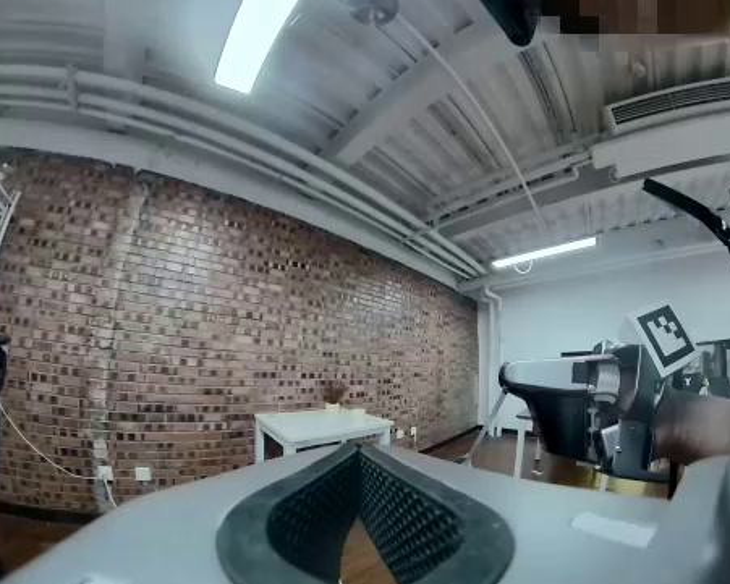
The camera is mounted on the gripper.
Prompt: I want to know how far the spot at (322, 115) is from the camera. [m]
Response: 1.730 m

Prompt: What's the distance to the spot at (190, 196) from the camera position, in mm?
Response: 1490 mm

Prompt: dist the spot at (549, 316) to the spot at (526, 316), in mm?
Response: 352 mm

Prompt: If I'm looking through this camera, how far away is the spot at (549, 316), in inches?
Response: 127.9 in

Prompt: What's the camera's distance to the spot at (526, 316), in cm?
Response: 349.4 cm

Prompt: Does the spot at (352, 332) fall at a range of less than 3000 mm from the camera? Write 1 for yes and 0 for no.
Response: 1

